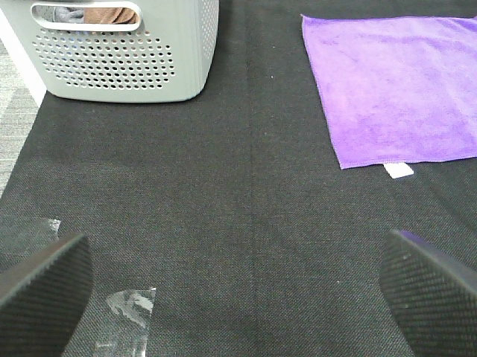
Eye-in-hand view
**Question:** Counting pixel columns from the left edge, does the tag at (x=398, y=170) come after the middle column?
**Answer:** Yes.

**Question:** If you guide a person sharing the camera's view toward the tag at (x=398, y=170) by clock directions, with 12 straight ahead, is it closer to 3 o'clock or 9 o'clock?
**Answer:** 3 o'clock.

